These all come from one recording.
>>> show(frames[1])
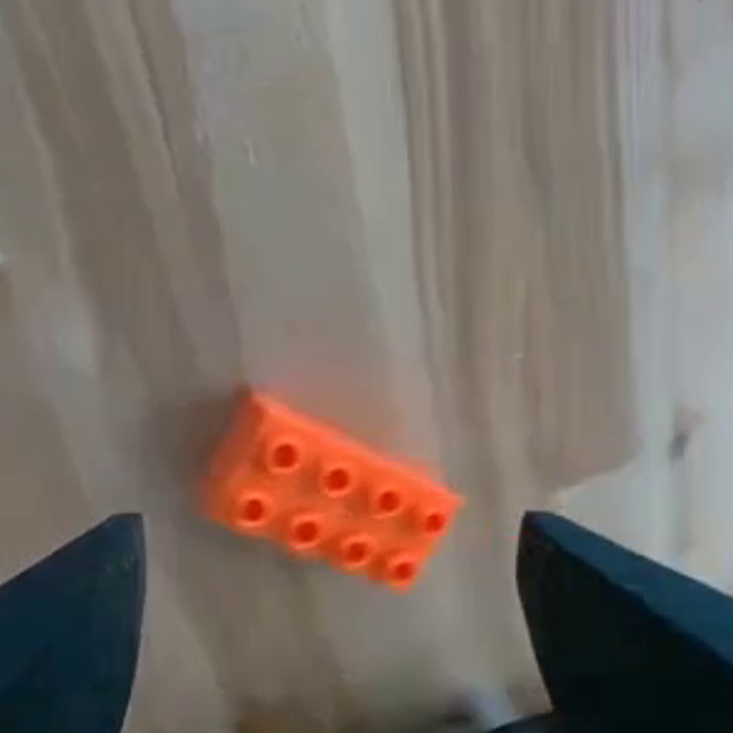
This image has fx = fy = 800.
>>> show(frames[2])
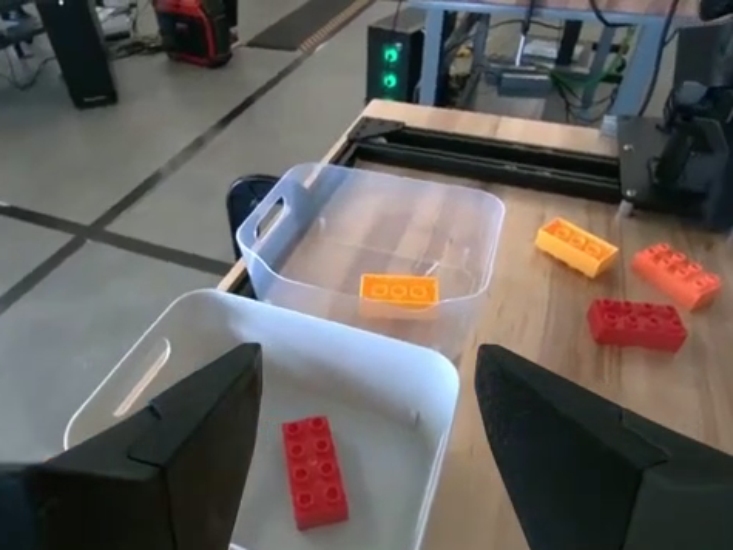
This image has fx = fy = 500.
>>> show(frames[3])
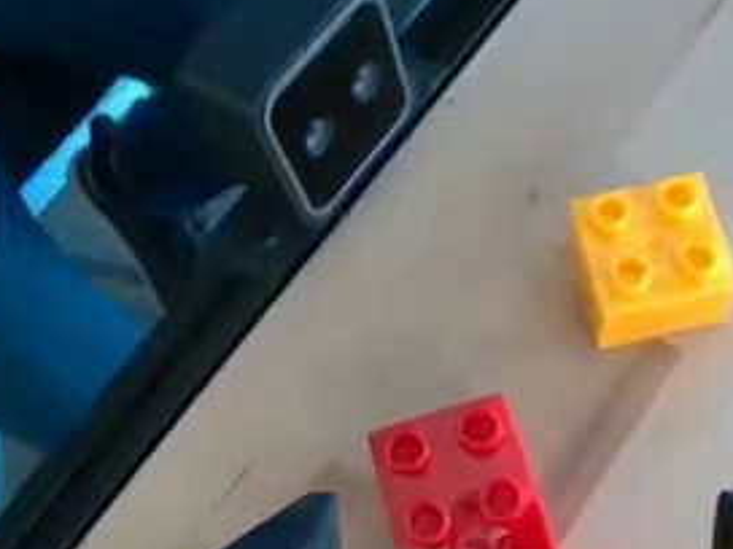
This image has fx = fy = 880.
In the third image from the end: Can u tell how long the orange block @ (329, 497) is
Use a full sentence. The longest visible dimension of the orange block @ (329, 497) is 0.066 m.
